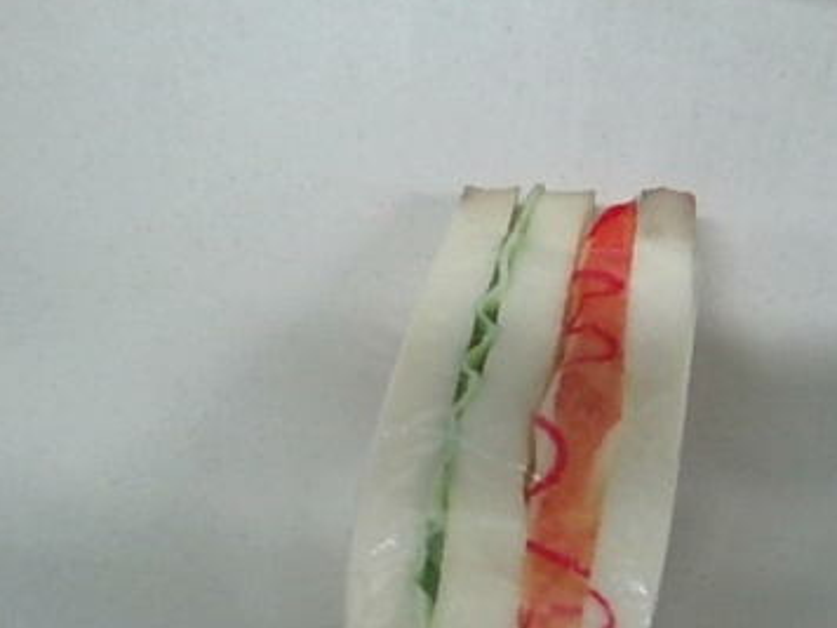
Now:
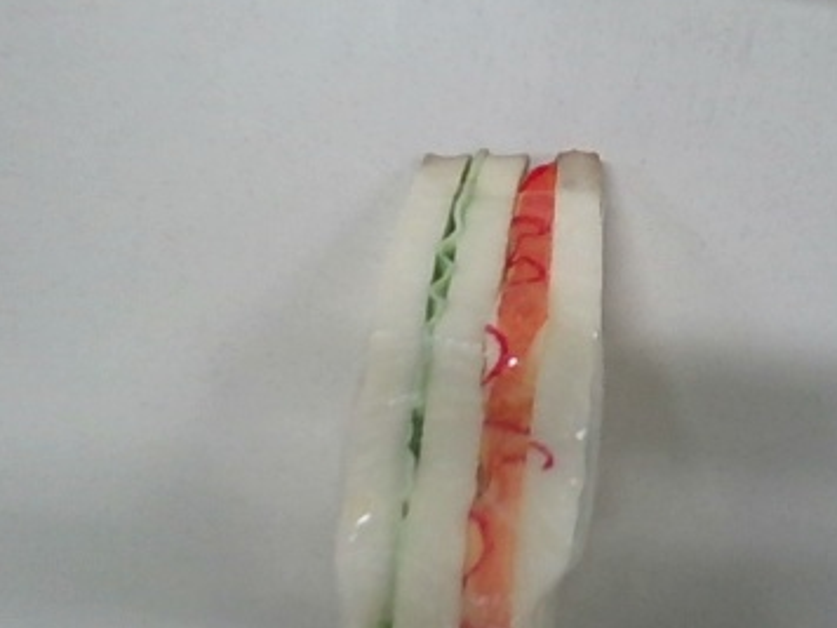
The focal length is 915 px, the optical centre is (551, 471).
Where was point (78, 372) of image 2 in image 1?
[38, 446]
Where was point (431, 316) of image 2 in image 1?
[462, 394]
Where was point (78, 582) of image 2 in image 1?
out of view
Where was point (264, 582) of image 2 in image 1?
out of view
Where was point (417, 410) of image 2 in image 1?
[438, 525]
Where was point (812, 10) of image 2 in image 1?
out of view
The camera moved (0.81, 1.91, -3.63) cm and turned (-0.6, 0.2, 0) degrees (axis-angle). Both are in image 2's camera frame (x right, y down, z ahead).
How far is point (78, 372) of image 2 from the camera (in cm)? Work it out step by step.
Match in image 1: (38, 446)
Lens distortion: small
Without the rotation = (38, 446) rotated by (0.6, -0.2, 0) degrees = (34, 436)
Shift in y = 436 - 372 = 64 px
Pixels from centre = 436 - 471 = -35 px
Depth = (focal length * move down - pixels from centre * move ahead) / shift = (915 * 1.91 - (-35) * (-3.63)) / 64 = (1747.65 - 127.05) / 64 = 1620.6 / 64 = 25.3 cm
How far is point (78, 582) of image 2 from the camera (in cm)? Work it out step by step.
Match in image 1: out of view, so can't triangulate
Depth ~ 27.3 cm
